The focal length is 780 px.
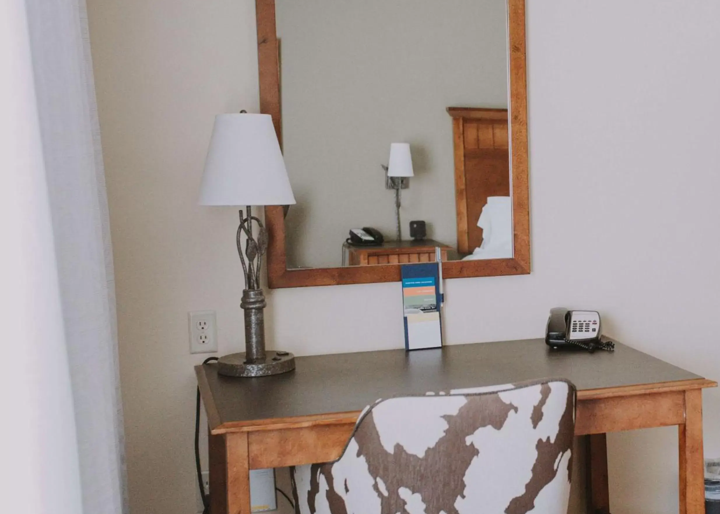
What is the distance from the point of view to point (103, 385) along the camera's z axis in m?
1.30

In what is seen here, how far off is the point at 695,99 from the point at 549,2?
0.52 metres

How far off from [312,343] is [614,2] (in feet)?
4.17

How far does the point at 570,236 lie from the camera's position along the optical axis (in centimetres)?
220

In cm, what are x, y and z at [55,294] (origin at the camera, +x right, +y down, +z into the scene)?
(-37, 5, 95)

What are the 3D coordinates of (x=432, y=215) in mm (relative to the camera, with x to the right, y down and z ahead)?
(195, -112, 2089)

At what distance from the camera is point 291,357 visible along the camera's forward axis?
192 cm

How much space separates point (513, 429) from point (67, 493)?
0.74m

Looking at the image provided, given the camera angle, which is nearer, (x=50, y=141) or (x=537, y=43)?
(x=50, y=141)

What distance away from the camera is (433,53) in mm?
2072

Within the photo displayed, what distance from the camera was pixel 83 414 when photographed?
1.19m

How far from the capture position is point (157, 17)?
6.42 feet

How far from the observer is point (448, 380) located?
5.68 feet

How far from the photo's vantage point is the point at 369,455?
1.36m

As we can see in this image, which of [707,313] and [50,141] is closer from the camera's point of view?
[50,141]

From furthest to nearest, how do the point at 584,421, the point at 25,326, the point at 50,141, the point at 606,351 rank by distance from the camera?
the point at 606,351
the point at 584,421
the point at 50,141
the point at 25,326

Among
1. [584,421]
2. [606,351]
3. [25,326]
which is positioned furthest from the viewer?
[606,351]

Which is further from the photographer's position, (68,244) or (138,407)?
(138,407)

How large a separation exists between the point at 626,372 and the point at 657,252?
2.08ft

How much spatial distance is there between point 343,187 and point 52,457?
1249 mm

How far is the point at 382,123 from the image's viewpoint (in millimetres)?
2054

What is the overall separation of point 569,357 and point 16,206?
142 centimetres

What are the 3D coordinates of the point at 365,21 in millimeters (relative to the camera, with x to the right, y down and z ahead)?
(15, -611, 2031)
